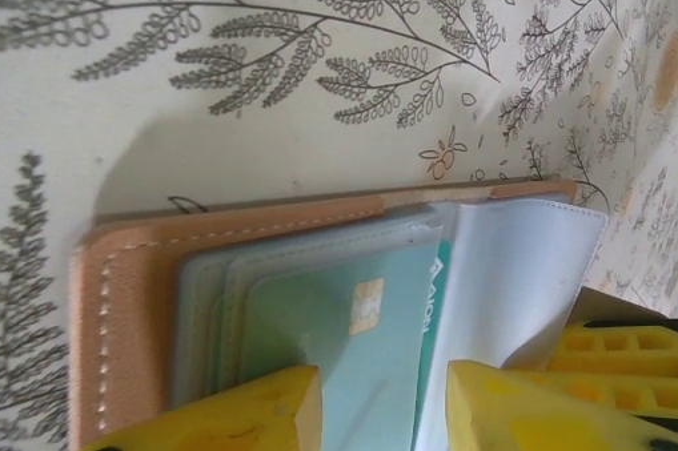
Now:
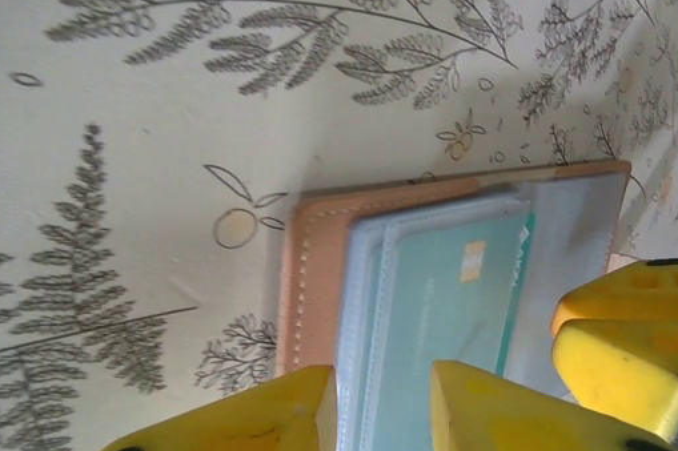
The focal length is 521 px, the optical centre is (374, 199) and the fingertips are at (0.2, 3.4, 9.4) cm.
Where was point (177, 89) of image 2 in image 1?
[136, 110]
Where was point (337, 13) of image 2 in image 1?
[320, 22]
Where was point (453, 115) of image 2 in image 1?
[436, 132]
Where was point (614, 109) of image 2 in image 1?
[585, 123]
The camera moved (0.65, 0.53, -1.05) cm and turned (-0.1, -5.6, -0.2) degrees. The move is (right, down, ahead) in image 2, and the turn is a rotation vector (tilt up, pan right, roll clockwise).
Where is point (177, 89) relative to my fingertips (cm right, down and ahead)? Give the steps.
In image 1: (136, 110)
Lens distortion: small
With the camera's turn undone = (136, 110) rotated by (0.1, 5.6, 0.2) degrees = (195, 112)
Parallax in y = 112 - 89 = 23 px
Pixels from centre = 112 - 199 = -87 px
Depth = (focal length * move down - pixels from centre * move ahead) / parallax = (521 * 0.53 - (-87) * (-1.05)) / 23 = (276.13 - 91.35) / 23 = 184.78 / 23 = 8.0 cm
Right of the camera = (x - centre x) * depth / focal length = (177 - 374) * 8.0 / 521 = -3.0 cm
Down from the camera = (y - centre y) * depth / focal length = (89 - 199) * 8.0 / 521 = -1.7 cm
From the fingertips = (right, down, depth) - fingertips = (-3.0, -1.7, 8.0) - (0.2, 3.4, 9.4) = (-3.2, -5.1, -1.4) cm
Between the fingers? no
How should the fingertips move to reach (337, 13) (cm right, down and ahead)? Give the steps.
In image 1: (320, 22)
Lens distortion: small
With the camera's turn undone = (320, 22) rotated by (0.1, 5.6, 0.2) degrees = (372, 22)
Parallax in x = 372 - 337 = 35 px
Pixels from centre = 372 - 374 = -2 px
Depth = (focal length * move right - pixels from centre * move ahead) / parallax = (521 * 0.65 - (-2) * (-1.05)) / 35 = (338.65 - 2.1) / 35 = 336.55 / 35 = 9.6 cm
Right of the camera = (x - centre x) * depth / focal length = (337 - 374) * 9.6 / 521 = -0.7 cm
Down from the camera = (y - centre y) * depth / focal length = (13 - 199) * 9.6 / 521 = -3.4 cm
From the fingertips = (right, down, depth) - fingertips = (-0.7, -3.4, 9.6) - (0.2, 3.4, 9.4) = (-0.9, -6.8, 0.2) cm
Between the fingers? no
